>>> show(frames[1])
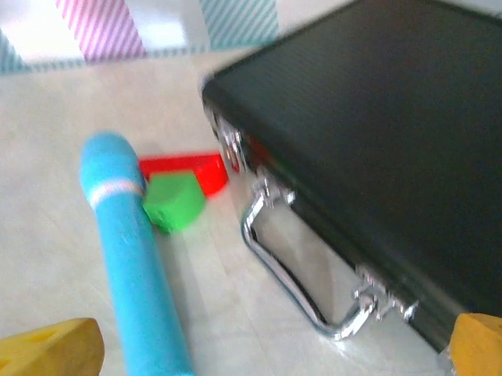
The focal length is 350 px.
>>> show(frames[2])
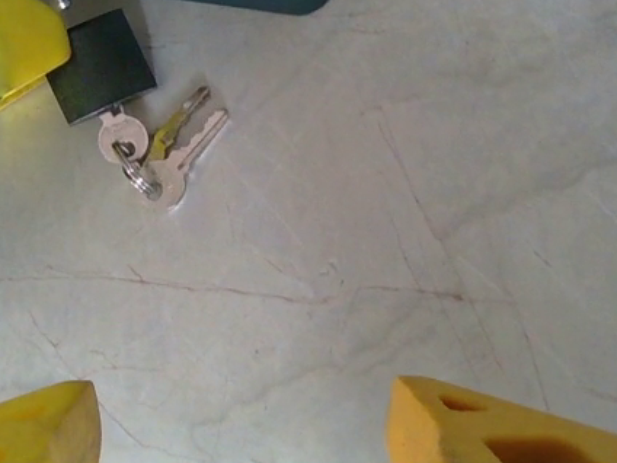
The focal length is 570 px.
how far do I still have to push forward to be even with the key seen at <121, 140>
The key seen at <121, 140> is 114 millimeters ahead.
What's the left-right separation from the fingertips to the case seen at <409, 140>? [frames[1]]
It's 73 millimeters to the right.
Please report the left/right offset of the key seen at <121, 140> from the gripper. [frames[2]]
Estimate: 39 millimeters to the left.
